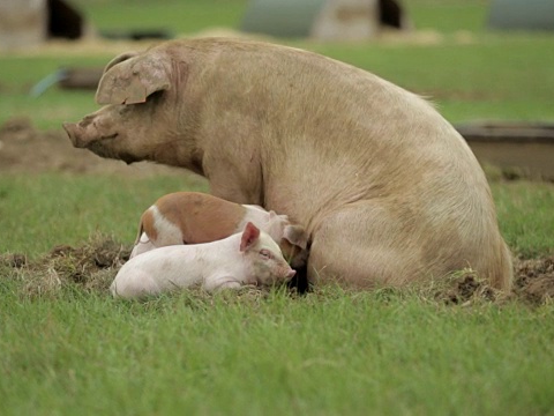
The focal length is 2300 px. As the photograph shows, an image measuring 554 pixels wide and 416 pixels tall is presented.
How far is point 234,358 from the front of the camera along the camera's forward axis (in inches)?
367

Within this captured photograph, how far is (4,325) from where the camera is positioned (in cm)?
1073

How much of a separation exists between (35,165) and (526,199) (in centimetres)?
820

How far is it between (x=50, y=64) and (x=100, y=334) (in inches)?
1636

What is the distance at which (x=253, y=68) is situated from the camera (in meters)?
13.3

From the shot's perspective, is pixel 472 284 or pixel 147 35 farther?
pixel 147 35

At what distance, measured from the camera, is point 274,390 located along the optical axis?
848cm

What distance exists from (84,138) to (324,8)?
47.5 metres

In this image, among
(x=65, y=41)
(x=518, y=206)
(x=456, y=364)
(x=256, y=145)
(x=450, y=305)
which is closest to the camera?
(x=456, y=364)

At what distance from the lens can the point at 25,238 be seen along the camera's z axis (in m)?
15.8

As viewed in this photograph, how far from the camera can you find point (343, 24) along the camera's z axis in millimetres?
61225

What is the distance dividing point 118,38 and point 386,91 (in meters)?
52.1

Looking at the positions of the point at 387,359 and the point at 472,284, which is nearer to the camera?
the point at 387,359

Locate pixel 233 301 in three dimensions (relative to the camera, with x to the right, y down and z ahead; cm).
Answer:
(-21, 46, 1129)

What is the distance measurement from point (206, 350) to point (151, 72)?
14.5 ft

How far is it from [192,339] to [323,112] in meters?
3.23

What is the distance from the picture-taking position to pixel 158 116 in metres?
13.9

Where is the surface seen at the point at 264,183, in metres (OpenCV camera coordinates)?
(-0.07, -0.14, 13.31)

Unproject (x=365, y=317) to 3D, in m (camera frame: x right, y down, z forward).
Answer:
(0.40, 0.50, 10.51)

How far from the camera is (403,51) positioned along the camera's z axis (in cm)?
5170

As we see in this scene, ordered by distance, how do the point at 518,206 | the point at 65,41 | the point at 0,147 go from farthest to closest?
the point at 65,41
the point at 0,147
the point at 518,206

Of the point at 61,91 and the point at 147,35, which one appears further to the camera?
the point at 147,35

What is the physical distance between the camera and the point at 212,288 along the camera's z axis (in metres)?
11.8
